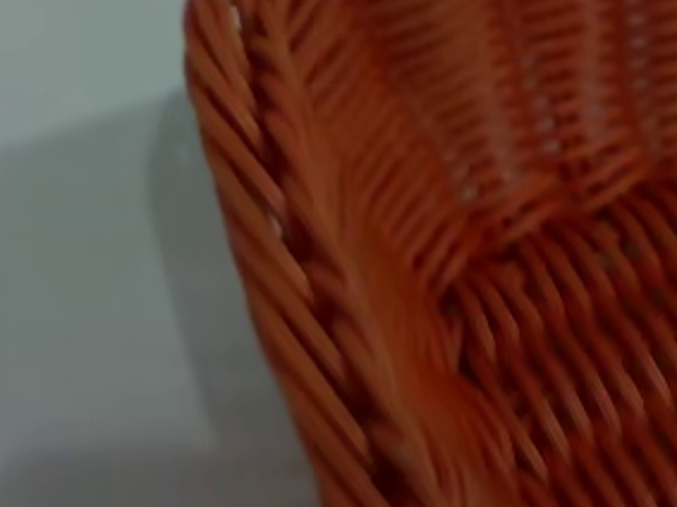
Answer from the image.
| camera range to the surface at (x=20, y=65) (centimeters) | 39 |
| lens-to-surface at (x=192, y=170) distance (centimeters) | 38 |
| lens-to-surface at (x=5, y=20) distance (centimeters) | 39 |
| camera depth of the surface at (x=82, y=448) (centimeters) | 34 |
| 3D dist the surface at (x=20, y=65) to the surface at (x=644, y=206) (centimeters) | 17 |
